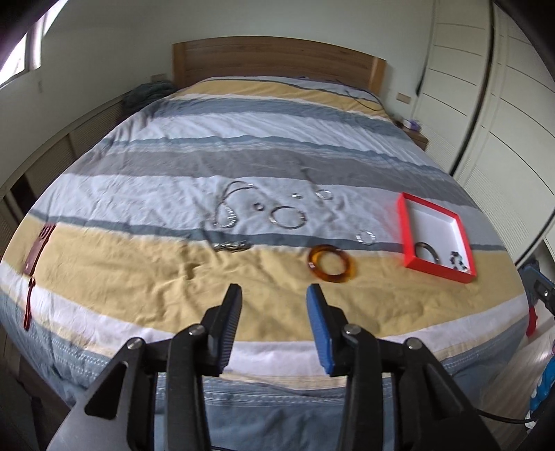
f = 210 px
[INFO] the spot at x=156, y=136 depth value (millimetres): 680
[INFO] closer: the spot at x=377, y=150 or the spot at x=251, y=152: spot at x=251, y=152
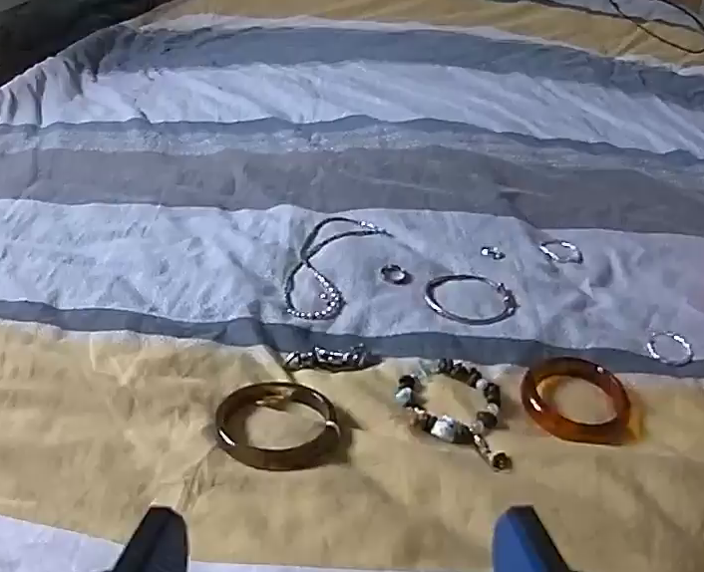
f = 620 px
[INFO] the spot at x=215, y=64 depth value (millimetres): 1118
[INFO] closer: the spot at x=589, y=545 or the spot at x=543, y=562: spot at x=543, y=562
